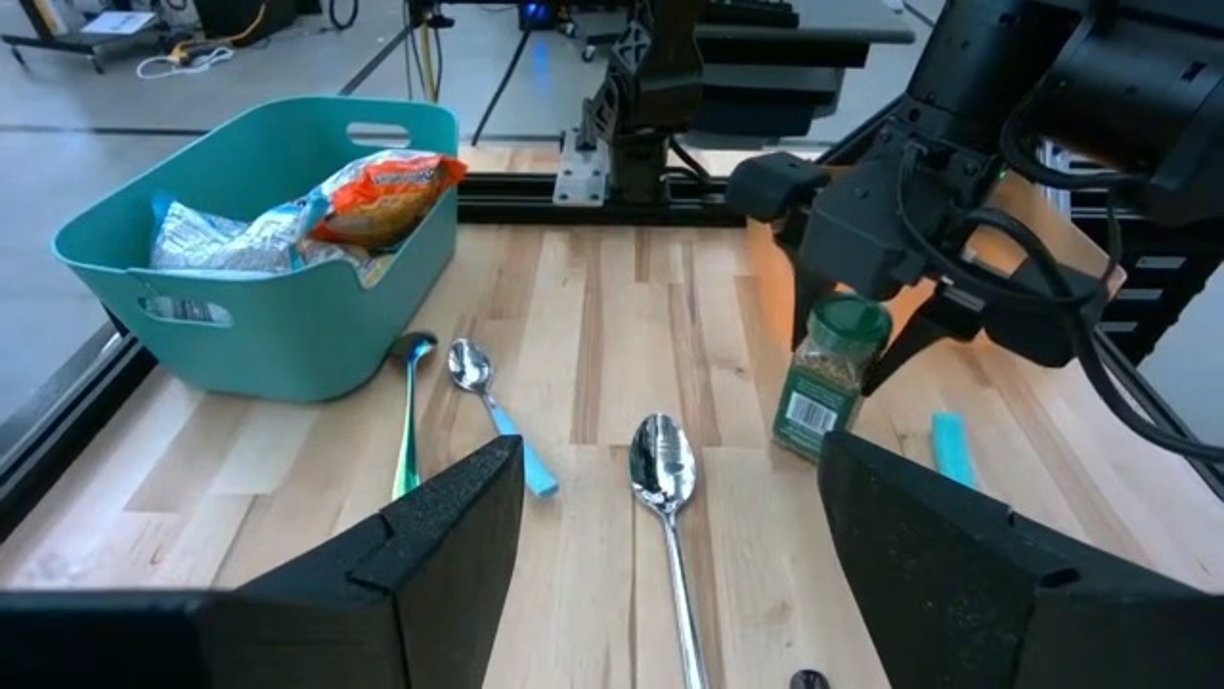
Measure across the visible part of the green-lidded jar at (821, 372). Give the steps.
Actual span ≈ 4.1 cm
Endpoints: (793, 360), (861, 389)
Span in pixels = √((861 − 793)² + (389 − 360)²) = 74 px
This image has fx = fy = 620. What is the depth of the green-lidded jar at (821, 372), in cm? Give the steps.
Distance = focal length × actual span ÷ span in pixels = 620 × 4.1 ÷ 74 = 34.4 cm
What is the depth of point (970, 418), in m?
0.43
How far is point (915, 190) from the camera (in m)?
0.28
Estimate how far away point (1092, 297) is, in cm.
27.1
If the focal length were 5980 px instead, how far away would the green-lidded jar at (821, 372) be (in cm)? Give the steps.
Distance = focal length × actual span ÷ span in pixels = 5980 × 4.1 ÷ 74 = 331.3 cm
